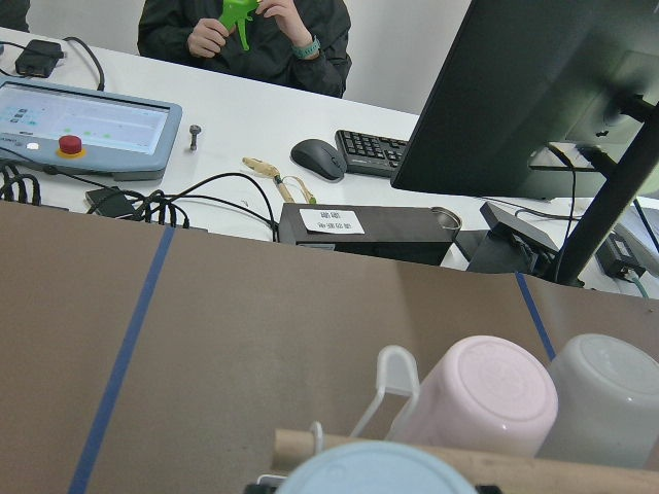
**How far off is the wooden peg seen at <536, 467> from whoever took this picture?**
18.4 cm

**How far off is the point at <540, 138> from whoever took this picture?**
59.5 cm

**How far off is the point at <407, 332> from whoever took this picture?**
46.1 cm

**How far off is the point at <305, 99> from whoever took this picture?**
107.9 cm

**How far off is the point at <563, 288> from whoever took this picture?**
57.3 cm

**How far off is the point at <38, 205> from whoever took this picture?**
55.8 cm

